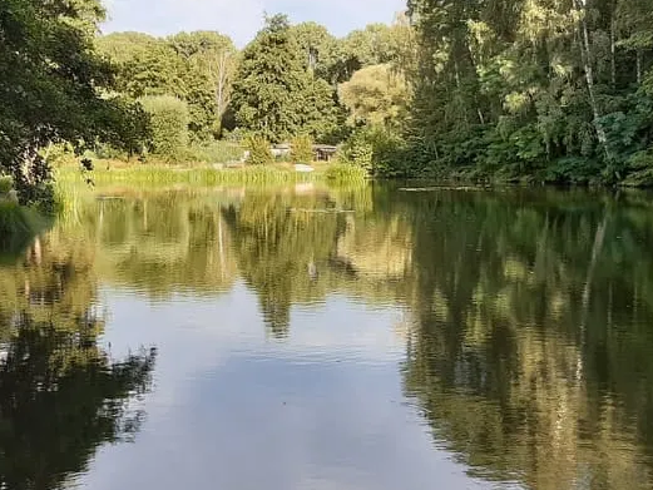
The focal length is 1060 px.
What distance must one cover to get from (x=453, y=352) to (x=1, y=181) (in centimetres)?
1572

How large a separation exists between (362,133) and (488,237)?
3356 cm

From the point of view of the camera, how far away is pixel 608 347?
30.9 feet

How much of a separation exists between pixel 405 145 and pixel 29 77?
36.0 metres

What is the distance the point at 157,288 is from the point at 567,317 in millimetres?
5199

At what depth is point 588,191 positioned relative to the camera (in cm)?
3506

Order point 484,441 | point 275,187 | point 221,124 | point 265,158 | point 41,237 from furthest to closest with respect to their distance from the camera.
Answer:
point 221,124
point 265,158
point 275,187
point 41,237
point 484,441

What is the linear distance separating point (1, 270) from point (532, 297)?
7289 millimetres

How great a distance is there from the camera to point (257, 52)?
6183 cm

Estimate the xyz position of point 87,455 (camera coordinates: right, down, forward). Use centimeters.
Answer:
(-146, 128, 648)

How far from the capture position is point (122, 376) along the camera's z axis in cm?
849

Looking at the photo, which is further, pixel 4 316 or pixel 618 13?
pixel 618 13

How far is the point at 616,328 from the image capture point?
10310mm

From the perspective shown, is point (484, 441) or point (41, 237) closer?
point (484, 441)

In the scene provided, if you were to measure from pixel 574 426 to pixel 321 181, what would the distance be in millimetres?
40134

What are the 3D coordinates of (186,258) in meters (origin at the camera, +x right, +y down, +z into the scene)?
(-2.20, 0.21, 16.58)

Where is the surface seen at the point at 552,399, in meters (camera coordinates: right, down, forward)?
(1.62, 1.10, 7.66)

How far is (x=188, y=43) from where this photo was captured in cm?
7458

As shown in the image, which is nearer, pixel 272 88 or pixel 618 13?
pixel 618 13

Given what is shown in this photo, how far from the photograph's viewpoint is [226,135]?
6327 cm

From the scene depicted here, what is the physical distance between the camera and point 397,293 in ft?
42.3

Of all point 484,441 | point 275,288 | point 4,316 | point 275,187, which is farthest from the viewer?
point 275,187

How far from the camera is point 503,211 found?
85.7 feet
